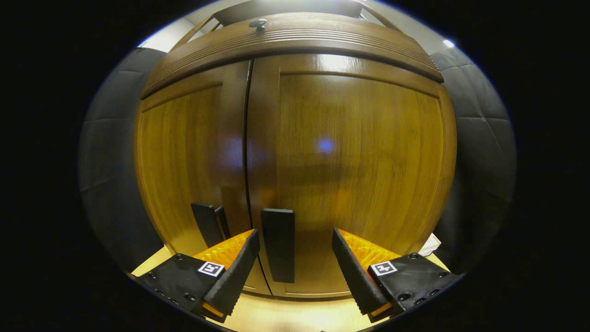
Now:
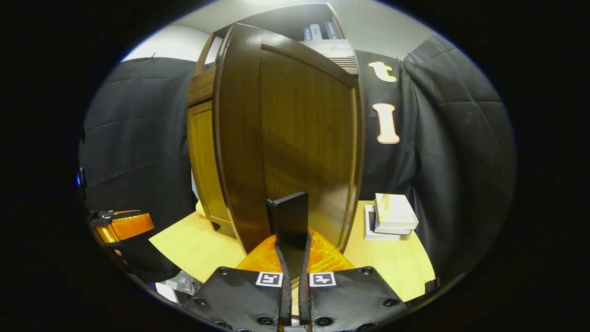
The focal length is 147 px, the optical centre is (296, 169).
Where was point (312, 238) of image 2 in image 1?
moved
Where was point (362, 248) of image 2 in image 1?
hidden
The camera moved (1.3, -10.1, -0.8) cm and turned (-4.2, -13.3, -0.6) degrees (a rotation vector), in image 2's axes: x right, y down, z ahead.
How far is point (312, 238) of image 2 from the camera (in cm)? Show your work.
In image 1: it moved, so can't triangulate
Depth by eye ≈ 11.4 cm
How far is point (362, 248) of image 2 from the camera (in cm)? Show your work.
In image 1: hidden, so can't triangulate
Depth by eye ≈ 38.7 cm
